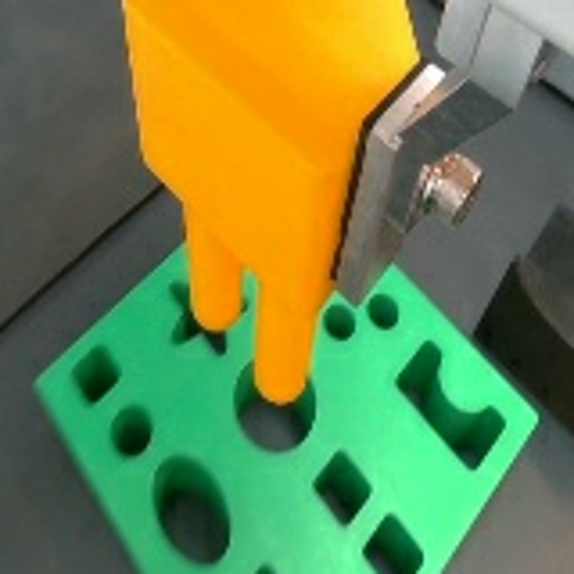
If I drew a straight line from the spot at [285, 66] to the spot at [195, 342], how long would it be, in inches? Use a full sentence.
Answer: The spot at [285, 66] and the spot at [195, 342] sit about 10.5 inches from each other.
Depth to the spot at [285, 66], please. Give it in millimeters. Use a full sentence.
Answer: The camera sees the spot at [285, 66] at a depth of 125 millimeters.
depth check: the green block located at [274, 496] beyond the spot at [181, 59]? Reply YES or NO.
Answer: YES
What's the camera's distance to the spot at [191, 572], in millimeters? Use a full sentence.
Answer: Seen from the camera, the spot at [191, 572] lies at a depth of 315 millimeters.
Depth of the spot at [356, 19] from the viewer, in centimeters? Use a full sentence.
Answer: The camera is separated from the spot at [356, 19] by 13.5 centimeters.
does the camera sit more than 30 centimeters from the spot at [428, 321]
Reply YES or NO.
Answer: YES
